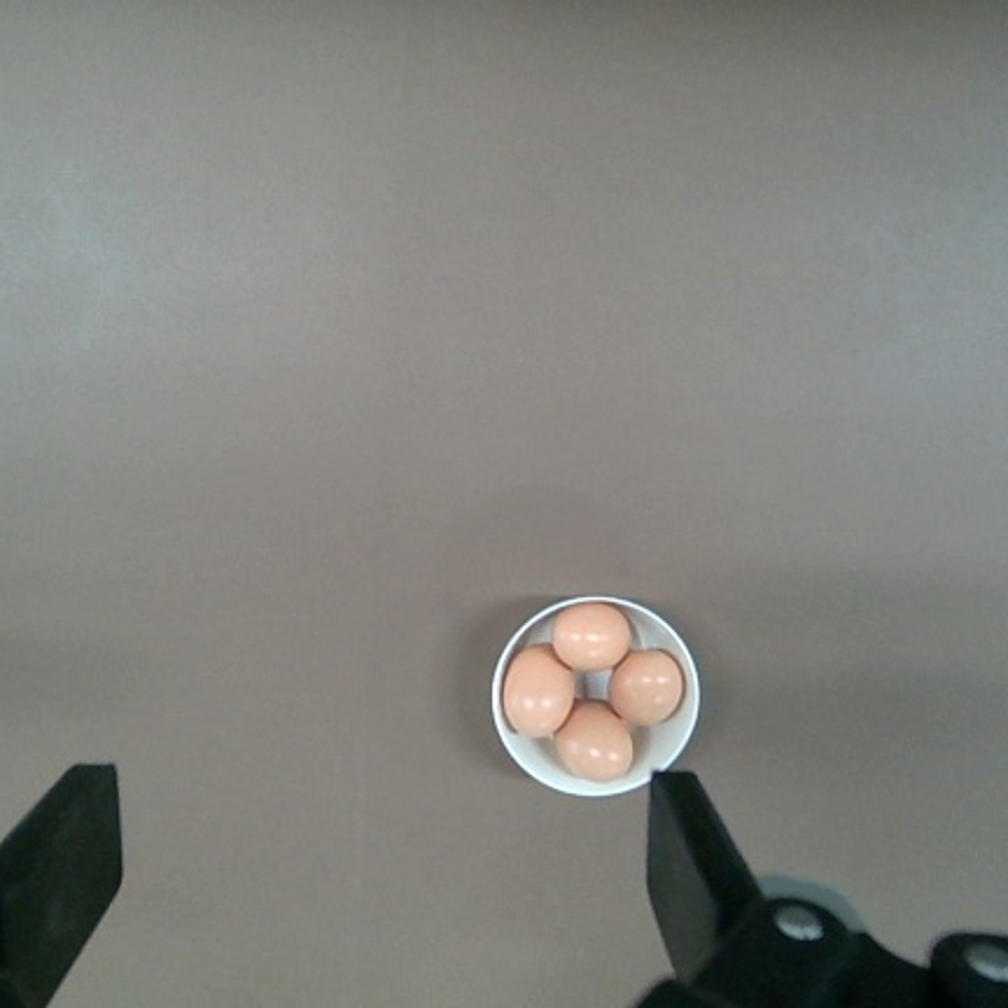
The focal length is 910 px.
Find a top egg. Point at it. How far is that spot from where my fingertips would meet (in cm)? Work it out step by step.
Where the fingertips would meet: at (391, 789), depth ≈ 16.4 cm
Top egg: at (593, 633), depth ≈ 51.2 cm
Forward = object depth - fingertip depth = 51.2 - 16.4 = 34.8 cm
Right of the fingertips ≈ 9.1 cm
Down from the fingertips ≈ 3.8 cm
Straight-line distance = √(forward² + right² + down²) = √(34.8² + 9.1² + 3.8²) = 36.2 cm
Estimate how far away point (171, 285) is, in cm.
54.8
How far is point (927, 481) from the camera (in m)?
0.548
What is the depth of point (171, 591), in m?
0.567
